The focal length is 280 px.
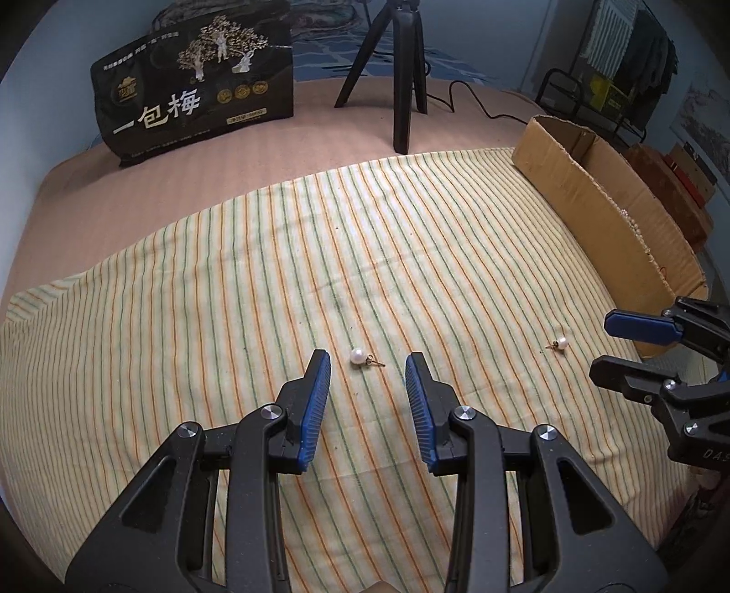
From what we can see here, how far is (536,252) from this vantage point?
194 millimetres

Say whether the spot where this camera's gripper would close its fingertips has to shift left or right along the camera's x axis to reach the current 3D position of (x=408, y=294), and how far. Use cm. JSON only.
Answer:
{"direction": "right", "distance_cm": 2.5}

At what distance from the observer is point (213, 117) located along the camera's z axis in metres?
0.236

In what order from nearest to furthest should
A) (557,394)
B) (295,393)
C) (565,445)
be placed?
1. (565,445)
2. (295,393)
3. (557,394)

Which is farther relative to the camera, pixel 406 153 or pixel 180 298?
pixel 406 153

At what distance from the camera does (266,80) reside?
0.747ft

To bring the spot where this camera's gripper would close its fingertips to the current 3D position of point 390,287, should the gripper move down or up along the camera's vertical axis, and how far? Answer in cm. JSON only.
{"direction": "up", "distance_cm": 3.5}

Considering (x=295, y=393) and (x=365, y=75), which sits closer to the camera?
(x=295, y=393)

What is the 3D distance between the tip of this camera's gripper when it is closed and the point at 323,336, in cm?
3.0

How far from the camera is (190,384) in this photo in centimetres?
12.4

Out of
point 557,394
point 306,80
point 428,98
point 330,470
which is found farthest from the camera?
point 306,80

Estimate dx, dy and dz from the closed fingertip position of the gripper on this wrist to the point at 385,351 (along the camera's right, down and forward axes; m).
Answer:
(0.011, -0.001, 0.015)

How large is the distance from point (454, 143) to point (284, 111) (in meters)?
0.201

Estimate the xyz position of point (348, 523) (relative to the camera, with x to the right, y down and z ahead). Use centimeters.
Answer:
(-0.8, 11.2, 9.9)

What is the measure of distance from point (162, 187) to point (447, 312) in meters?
0.271

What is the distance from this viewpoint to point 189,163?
226 mm

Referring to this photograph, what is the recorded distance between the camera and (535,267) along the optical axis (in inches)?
7.34

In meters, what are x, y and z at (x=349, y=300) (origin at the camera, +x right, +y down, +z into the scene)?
(-0.010, 0.007, 0.161)

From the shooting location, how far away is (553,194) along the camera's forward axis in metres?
0.219

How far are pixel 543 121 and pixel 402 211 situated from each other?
0.210 metres

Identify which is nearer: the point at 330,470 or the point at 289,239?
the point at 330,470

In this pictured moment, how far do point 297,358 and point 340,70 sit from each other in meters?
0.551

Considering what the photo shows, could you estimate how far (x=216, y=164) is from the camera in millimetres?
225

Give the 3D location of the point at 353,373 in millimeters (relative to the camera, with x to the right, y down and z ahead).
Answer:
(-6, 44, 139)

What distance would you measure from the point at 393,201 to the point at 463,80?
0.529 metres

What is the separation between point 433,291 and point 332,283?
0.200 feet

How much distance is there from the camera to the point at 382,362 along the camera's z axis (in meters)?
0.143
